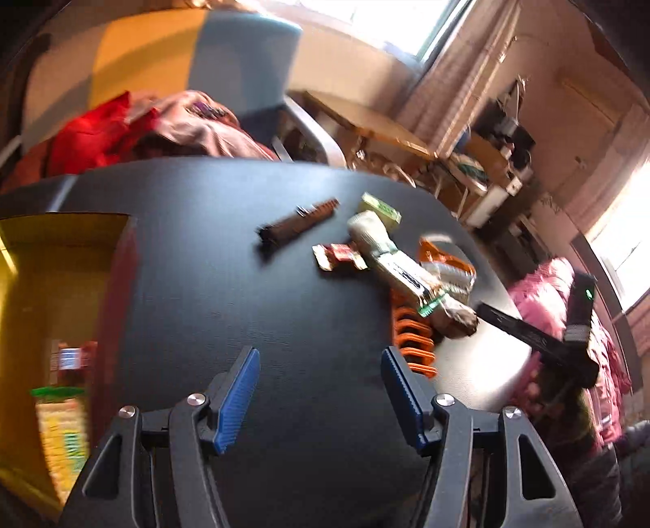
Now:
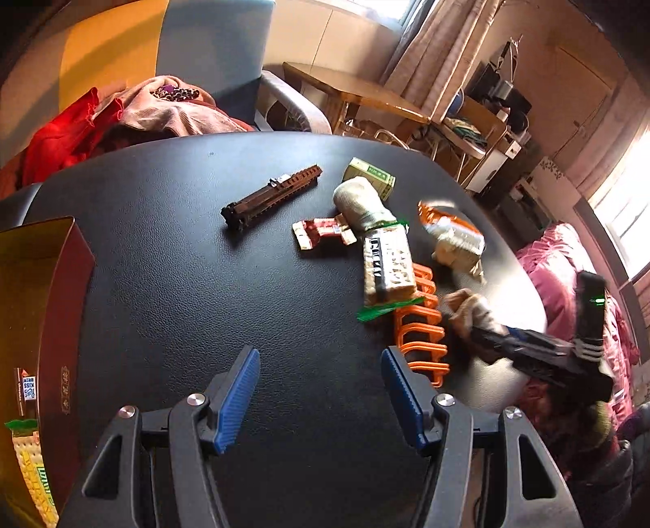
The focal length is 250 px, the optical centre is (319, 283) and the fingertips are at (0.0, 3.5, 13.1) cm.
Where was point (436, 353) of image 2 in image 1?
[427, 359]
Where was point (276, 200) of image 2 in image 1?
[301, 225]
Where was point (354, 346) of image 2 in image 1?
[360, 356]
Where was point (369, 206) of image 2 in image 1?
[378, 238]
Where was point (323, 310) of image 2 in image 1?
[336, 324]
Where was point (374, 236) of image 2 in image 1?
[382, 263]
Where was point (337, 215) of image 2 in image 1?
[350, 242]
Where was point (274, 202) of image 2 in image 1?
[299, 227]
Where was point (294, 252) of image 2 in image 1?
[314, 271]
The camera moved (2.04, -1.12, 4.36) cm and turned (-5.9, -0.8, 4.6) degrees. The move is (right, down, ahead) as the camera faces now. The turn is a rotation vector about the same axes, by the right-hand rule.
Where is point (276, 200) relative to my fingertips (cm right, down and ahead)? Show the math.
Match in image 1: (301, 225)
Lens distortion: small
Corrected for the turn = (301, 225) rotated by (5.9, 0.8, -4.6) degrees = (298, 199)
Disparity in x = 298 - 276 = 22 px
Pixels from centre = 298 - 319 = -21 px
Depth = (focal length · move right - pixels from centre · move ahead) / disparity = (250 · 2.04 - (-21) · 4.36) / 22 = (510 - (-91.56)) / 22 = 601.56 / 22 = 27.3 cm
Right of the camera ≈ -5.0 cm
Down from the camera ≈ -9.6 cm
From the fingertips = (right, down, depth) - fingertips = (-5.0, -9.6, 27.3) - (0.0, 3.5, 13.1) = (-5.0, -13.1, 14.2) cm
Would the fingertips close on that exact spot? no
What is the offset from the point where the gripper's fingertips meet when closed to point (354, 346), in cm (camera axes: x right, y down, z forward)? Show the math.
Match in image 1: (360, 356)
Lens distortion: too large to triangulate
Depth by eye ≈ 21.5 cm
Right of the camera ≈ 3.1 cm
Down from the camera ≈ 5.6 cm
From the fingertips = (right, down, depth) - fingertips = (3.1, 5.6, 21.5) - (0.0, 3.5, 13.1) = (3.1, 2.1, 8.4) cm
Would the fingertips close on that exact spot? no
